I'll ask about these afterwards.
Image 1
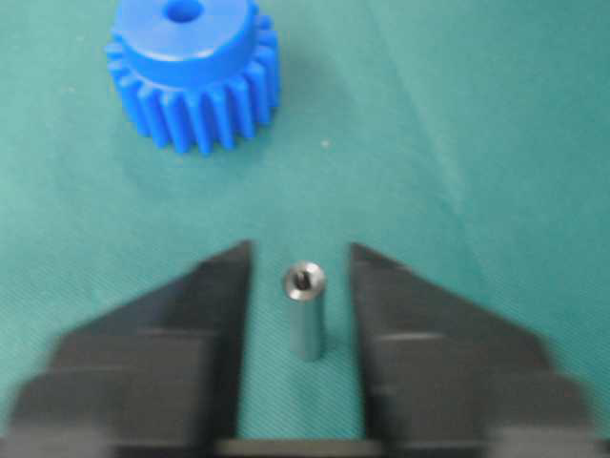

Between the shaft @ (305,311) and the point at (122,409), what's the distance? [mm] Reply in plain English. I'd say 92 mm.
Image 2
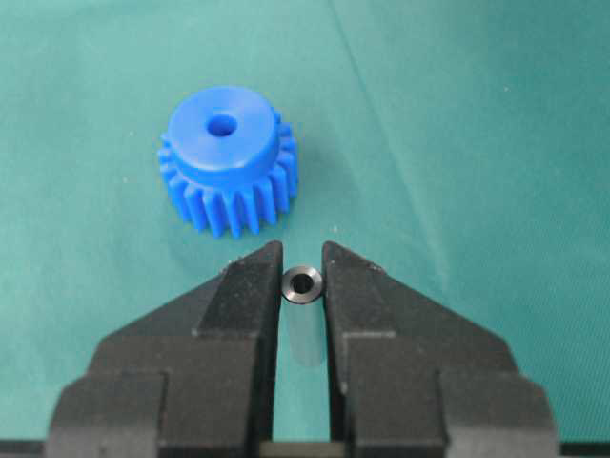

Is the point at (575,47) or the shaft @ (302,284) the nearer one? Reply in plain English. It's the shaft @ (302,284).
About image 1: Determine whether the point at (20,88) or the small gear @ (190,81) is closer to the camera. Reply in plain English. That's the small gear @ (190,81).
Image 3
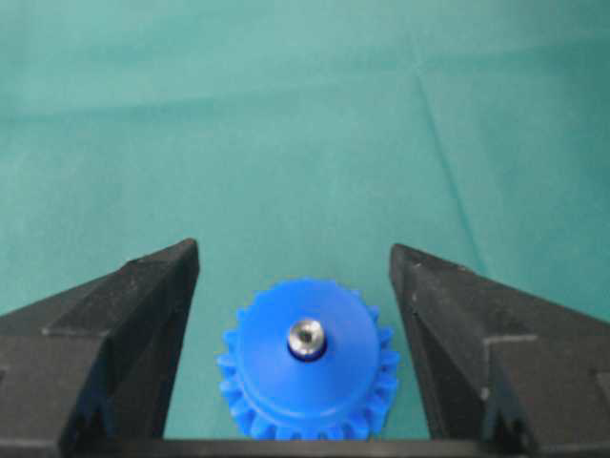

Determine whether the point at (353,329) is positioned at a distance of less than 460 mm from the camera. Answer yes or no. Yes.
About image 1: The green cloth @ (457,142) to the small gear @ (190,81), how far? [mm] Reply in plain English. ~105 mm
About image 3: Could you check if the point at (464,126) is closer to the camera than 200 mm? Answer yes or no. No.
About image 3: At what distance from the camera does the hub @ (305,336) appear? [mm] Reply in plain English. Estimated at 202 mm.
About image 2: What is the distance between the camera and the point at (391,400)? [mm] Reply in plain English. 81 mm from the camera.
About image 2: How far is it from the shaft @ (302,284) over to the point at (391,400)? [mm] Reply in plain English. Around 74 mm.
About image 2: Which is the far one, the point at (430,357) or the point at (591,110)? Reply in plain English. The point at (591,110).
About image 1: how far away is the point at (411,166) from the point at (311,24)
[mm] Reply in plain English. Approximately 87 mm.
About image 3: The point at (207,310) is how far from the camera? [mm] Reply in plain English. About 261 mm from the camera.
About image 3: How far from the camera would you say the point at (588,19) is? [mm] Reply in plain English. I'd say 343 mm.
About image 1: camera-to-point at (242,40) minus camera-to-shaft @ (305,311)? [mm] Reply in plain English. Roughly 50 mm.
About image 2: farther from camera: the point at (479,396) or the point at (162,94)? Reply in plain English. The point at (162,94) is the more distant one.
